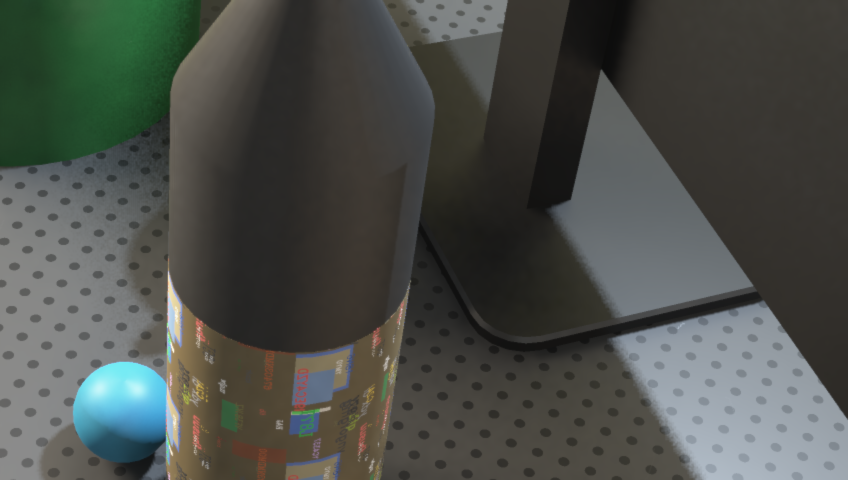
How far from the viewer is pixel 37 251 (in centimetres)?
85.0

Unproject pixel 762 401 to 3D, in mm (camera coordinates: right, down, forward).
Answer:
(158, 76, 832)

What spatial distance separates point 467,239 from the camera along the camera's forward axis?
87.3 cm

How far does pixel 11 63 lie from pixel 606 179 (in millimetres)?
303

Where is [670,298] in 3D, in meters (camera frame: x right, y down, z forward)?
(0.119, 0.028, 0.860)

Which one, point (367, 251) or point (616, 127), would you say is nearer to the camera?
point (367, 251)

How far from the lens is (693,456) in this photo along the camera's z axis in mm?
804

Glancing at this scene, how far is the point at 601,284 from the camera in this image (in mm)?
861

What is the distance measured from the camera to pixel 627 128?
0.946 m

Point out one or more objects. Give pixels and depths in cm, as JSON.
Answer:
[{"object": "ball", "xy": [121, 412], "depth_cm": 73.8}]

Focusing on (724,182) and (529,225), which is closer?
(724,182)

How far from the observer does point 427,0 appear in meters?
1.024

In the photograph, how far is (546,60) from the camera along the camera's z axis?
2.747 ft

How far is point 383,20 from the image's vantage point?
56.4 centimetres

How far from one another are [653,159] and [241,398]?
362 millimetres

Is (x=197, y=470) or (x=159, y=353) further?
(x=159, y=353)

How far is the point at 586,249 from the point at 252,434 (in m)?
0.278

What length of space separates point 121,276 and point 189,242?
0.824ft
